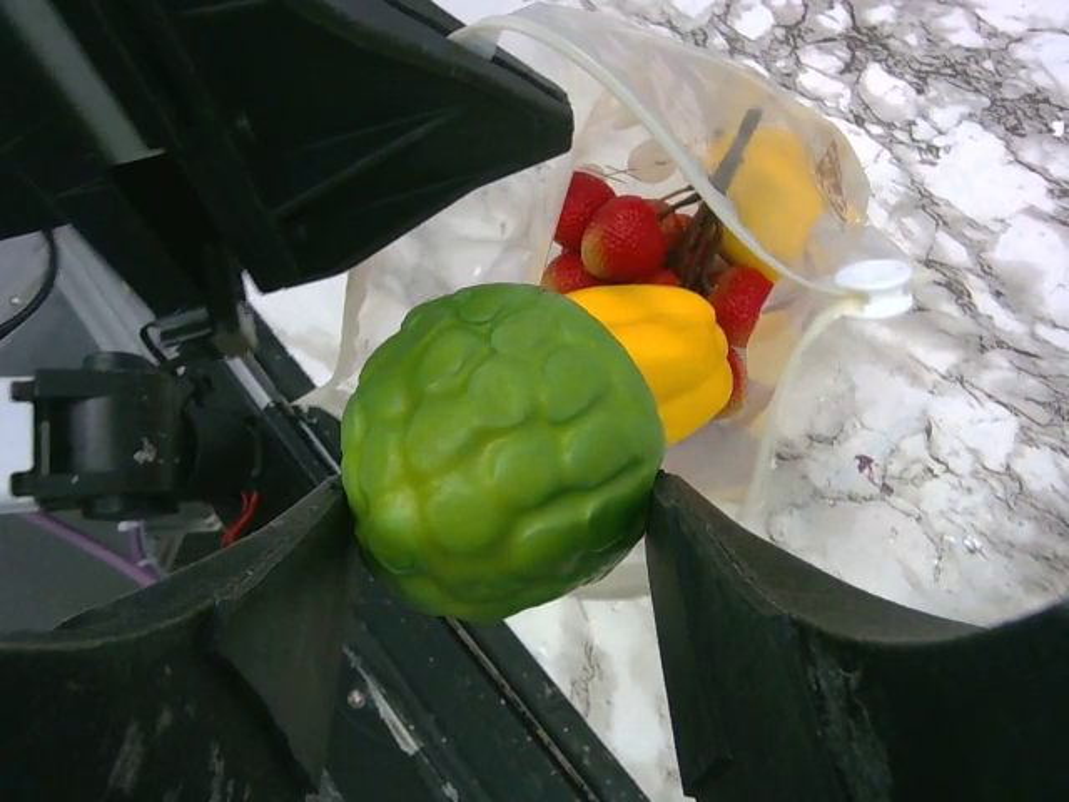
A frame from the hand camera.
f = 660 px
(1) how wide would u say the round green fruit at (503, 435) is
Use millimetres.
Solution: 64 mm
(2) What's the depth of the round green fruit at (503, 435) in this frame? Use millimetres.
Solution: 117 mm
